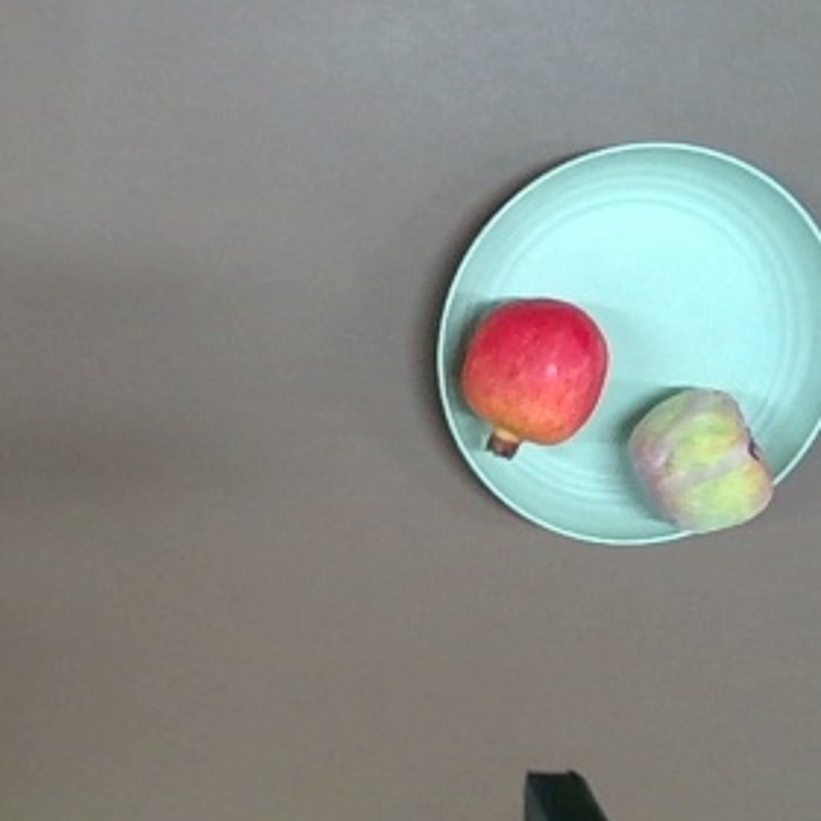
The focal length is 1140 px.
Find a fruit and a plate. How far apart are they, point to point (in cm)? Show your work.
Fruit: at (535, 365), depth ≈ 56.9 cm
Plate: at (699, 262), depth ≈ 62.4 cm
Offset across the image ≈ 11.9 cm
Depth offset = 62.4 − 56.9 = 5.5 cm
Straight-line distance = √(offset across the image² + depth offset²) = √(11.9² + 5.5²) = 13.1 cm
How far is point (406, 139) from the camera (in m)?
0.613
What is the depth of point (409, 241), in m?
0.626
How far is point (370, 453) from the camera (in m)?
0.654
